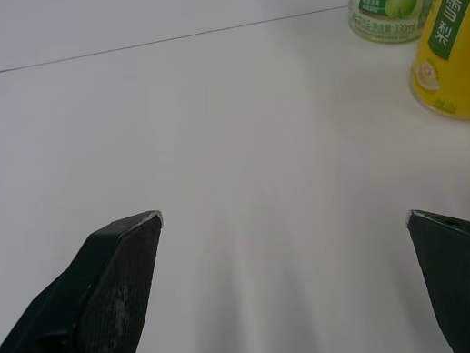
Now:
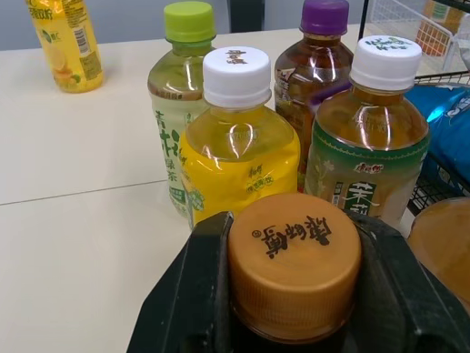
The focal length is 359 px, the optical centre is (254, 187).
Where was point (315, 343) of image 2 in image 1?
out of view
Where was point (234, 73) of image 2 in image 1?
out of view
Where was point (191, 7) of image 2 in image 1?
out of view
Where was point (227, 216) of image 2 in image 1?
on the gripper
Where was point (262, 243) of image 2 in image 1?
moved
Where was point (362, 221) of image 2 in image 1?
on the gripper
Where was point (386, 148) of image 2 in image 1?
out of view
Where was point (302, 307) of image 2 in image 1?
out of view
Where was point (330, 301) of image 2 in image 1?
out of view
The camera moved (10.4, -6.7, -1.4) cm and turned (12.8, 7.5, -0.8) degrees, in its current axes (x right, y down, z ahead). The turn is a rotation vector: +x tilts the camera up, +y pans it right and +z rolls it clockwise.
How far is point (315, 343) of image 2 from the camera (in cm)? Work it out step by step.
Same point in image 1: out of view, so can't triangulate
Estimated depth ≈ 7.5 cm
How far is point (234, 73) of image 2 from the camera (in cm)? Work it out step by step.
Same point in image 1: out of view, so can't triangulate
Estimated depth ≈ 14.2 cm
